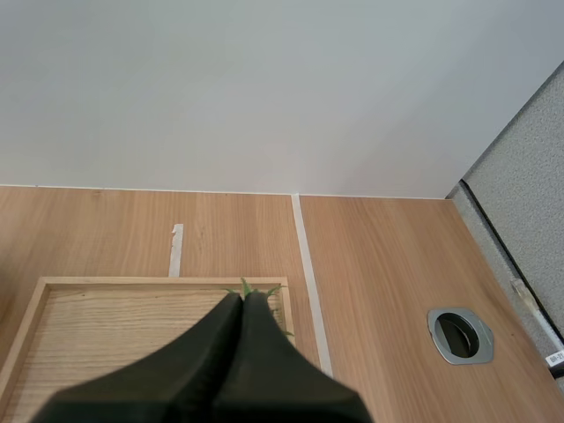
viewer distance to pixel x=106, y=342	33 cm
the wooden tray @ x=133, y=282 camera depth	36 cm
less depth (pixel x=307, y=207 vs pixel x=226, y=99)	pixel x=226, y=99
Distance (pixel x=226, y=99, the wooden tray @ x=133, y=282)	22 cm
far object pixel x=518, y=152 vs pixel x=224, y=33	pixel x=518, y=152
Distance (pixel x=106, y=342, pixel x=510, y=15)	51 cm
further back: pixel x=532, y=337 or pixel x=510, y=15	pixel x=532, y=337
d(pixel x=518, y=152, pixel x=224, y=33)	40 cm
